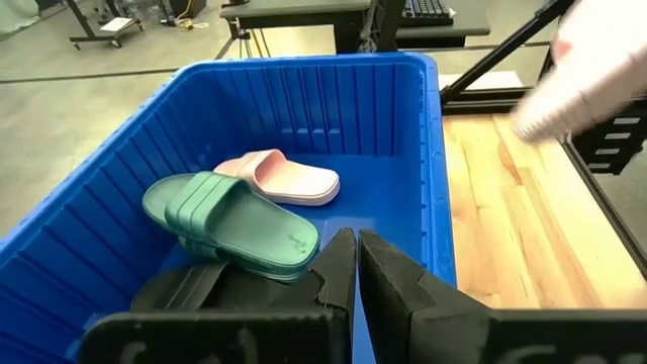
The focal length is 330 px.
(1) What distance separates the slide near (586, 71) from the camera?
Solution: The estimated depth of the slide near (586, 71) from the camera is 7.1 in.
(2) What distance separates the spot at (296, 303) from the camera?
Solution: The estimated depth of the spot at (296, 303) from the camera is 2.3 in.
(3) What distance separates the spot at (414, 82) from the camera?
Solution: The estimated depth of the spot at (414, 82) from the camera is 20.0 in.
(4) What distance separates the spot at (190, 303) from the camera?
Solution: The estimated depth of the spot at (190, 303) from the camera is 15.7 in.
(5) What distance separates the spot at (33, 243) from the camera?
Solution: The estimated depth of the spot at (33, 243) from the camera is 13.5 in.
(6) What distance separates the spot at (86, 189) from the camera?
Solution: The estimated depth of the spot at (86, 189) from the camera is 15.7 in.
